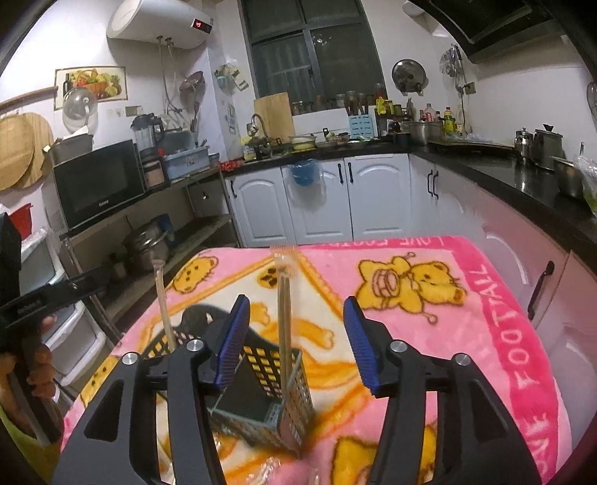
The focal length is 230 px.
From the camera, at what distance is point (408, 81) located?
52.76 inches

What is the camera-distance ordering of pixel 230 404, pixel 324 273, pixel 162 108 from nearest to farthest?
1. pixel 230 404
2. pixel 324 273
3. pixel 162 108

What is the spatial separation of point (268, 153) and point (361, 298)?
1.646 meters

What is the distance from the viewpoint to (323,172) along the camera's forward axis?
1.392 m

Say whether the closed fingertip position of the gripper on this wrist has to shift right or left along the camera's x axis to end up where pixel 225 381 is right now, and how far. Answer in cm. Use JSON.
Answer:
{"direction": "left", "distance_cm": 2.6}

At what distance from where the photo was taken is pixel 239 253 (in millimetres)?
648

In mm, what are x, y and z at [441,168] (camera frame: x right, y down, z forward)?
(584, -308, 746)

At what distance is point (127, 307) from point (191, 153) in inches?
39.19

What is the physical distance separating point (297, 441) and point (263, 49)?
2576mm

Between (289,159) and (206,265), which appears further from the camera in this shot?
(289,159)

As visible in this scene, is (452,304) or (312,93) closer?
(452,304)

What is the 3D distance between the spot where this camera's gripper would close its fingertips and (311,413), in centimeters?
18.0

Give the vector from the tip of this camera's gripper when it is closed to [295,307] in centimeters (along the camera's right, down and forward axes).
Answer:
(-0.2, 7.8, 27.9)

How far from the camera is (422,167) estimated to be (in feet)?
3.287

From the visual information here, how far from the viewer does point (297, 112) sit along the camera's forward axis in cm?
176.3

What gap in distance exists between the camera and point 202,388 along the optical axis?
6.2 centimetres

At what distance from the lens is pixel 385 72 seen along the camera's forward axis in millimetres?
1382

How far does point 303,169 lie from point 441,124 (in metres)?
0.966

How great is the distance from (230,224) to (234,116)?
103.3 centimetres

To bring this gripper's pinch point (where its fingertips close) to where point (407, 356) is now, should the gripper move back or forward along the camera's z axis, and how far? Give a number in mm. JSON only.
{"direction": "back", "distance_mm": 60}

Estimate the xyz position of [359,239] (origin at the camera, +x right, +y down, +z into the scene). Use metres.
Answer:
(0.440, -0.040, 1.564)

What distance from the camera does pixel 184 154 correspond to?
1220mm

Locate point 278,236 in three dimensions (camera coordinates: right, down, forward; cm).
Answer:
(-13.4, -6.2, 169.8)

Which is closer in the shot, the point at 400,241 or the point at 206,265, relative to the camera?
the point at 400,241

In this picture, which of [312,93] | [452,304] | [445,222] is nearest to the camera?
[452,304]

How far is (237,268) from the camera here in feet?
1.906

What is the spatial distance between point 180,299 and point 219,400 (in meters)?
0.400
